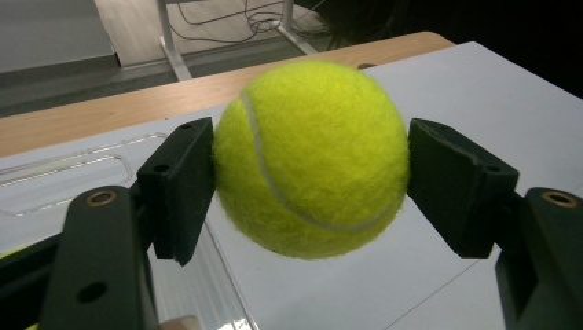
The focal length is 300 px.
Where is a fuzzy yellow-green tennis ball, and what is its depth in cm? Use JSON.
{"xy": [310, 160], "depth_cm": 8.8}
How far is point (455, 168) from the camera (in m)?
0.085
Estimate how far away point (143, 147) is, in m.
0.314
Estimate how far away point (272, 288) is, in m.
0.225
